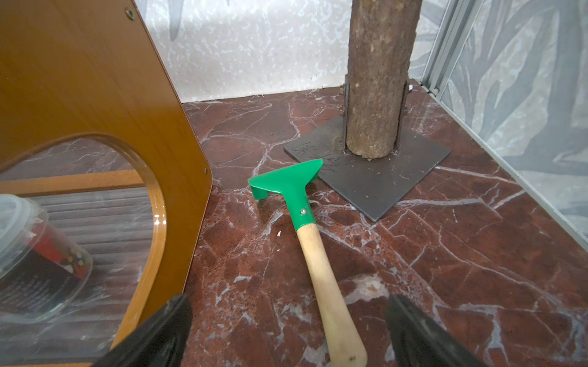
[request] how far should the hand go to the side and up or down to be in front of the wooden handle located at [348, 352]
Use centimeters.
[reply] right 3.5 cm, then down 5.0 cm
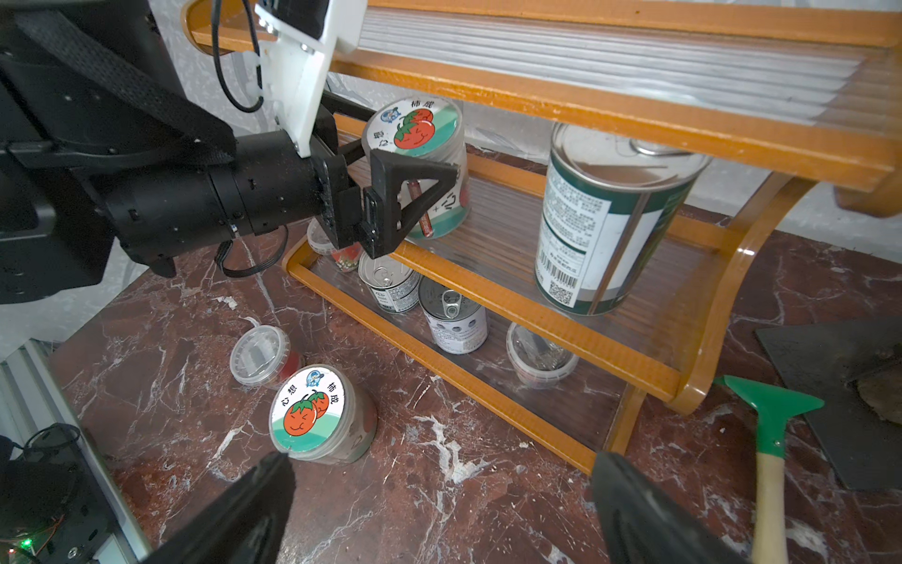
[request] how far should the hand go to the side and up or down to be in front of the tall tin located at [618, 183]
Use centimeters.
[reply] right 8.2 cm, then up 6.1 cm
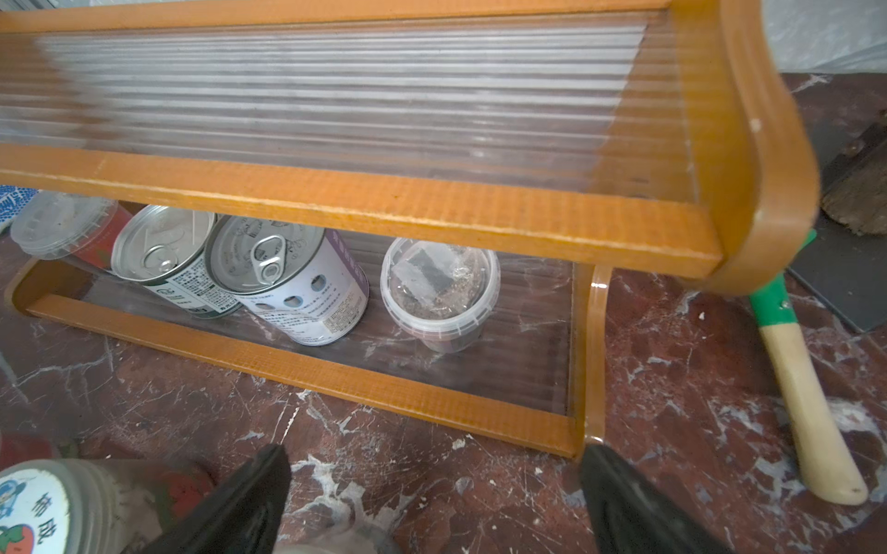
[request] how far should the hand go to the side and up or down to be in front of the lid located at [66, 210]
Use centimeters.
[reply] left 30.1 cm, then up 2.2 cm
